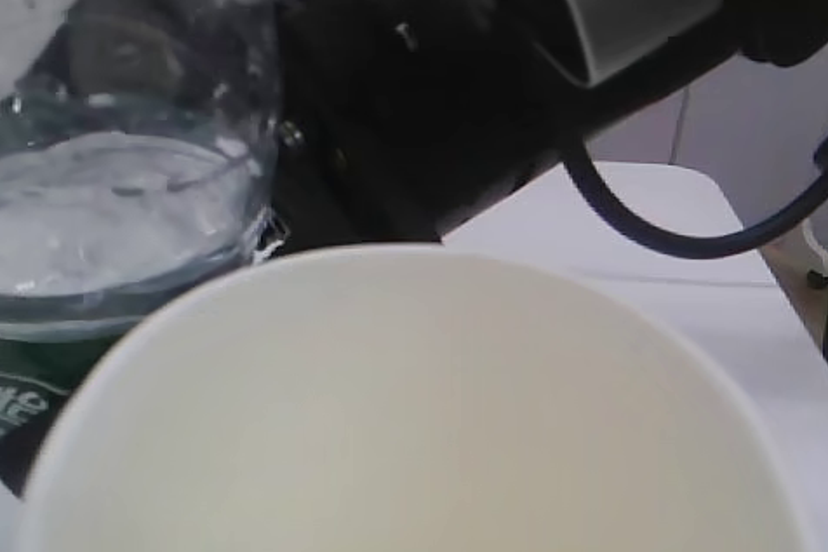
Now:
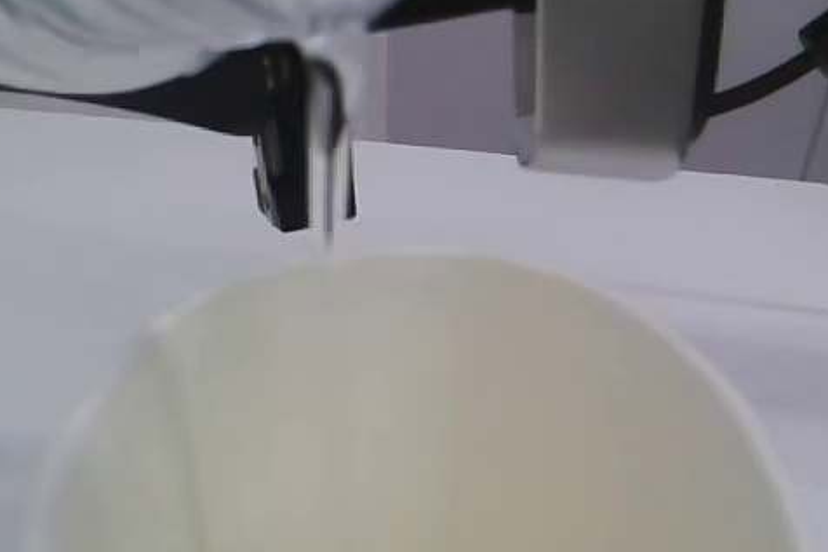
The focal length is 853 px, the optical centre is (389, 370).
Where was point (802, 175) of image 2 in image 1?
[671, 159]
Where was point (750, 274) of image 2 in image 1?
[603, 253]
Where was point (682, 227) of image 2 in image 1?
[540, 211]
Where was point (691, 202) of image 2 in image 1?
[549, 187]
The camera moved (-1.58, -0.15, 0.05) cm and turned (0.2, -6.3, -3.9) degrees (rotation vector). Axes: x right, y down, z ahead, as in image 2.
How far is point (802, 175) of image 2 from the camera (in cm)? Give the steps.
Same point in image 1: (671, 159)
Lens distortion: small
With the camera's turn undone = (671, 159) rotated by (-0.2, 6.3, 3.9) degrees = (794, 177)
Shift in x = 794 − 802 = -8 px, too small to triangulate
Depth by eye ≈ 179.4 cm
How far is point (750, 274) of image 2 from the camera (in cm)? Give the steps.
Same point in image 1: (603, 253)
Lens distortion: small
With the camera's turn undone = (603, 253) rotated by (-0.2, 6.3, 3.9) degrees = (714, 271)
Shift in x = 714 − 750 = -36 px
Pixels from centre = 714 − 389 = 325 px
Depth = (focal length × move right − pixels from centre × move ahead) ÷ shift = (853 × (-1.58) − 325 × 0.05) ÷ (-36) = (-1347.74 − 16.25) ÷ (-36) = -1363.99 ÷ (-36) = 37.9 cm
